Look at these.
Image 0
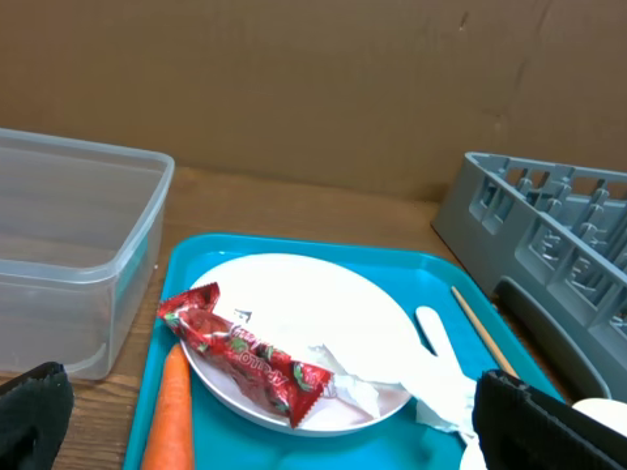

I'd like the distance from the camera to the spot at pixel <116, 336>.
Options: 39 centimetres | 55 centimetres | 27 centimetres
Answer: 27 centimetres
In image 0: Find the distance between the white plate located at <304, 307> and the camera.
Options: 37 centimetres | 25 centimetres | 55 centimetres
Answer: 37 centimetres
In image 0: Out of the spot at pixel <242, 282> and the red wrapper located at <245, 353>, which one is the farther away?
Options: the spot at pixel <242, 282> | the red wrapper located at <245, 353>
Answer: the spot at pixel <242, 282>
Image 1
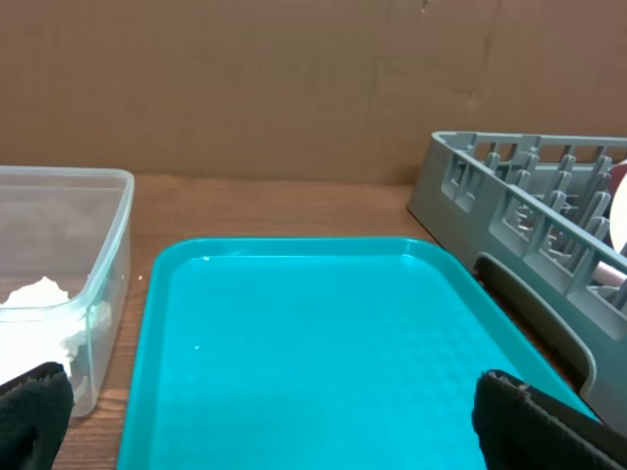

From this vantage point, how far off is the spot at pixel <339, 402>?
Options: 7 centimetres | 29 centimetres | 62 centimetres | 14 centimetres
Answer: 29 centimetres
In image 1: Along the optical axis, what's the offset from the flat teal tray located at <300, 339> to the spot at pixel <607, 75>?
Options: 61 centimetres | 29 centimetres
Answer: 29 centimetres
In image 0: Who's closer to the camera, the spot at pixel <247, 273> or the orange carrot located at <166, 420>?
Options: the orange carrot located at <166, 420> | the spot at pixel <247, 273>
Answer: the orange carrot located at <166, 420>
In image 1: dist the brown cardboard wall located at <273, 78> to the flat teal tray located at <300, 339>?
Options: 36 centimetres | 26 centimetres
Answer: 36 centimetres
